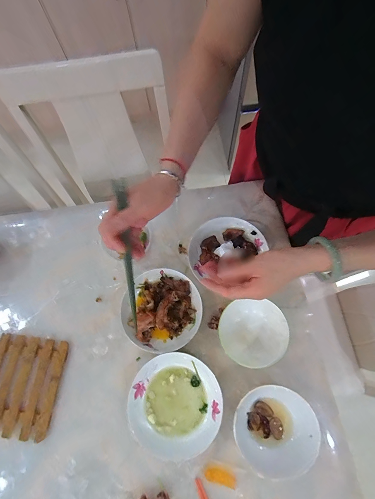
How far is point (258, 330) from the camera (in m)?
0.445
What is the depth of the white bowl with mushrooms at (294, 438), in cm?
43.2
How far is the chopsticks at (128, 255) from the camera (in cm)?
36.3
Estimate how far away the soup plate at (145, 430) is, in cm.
46.3
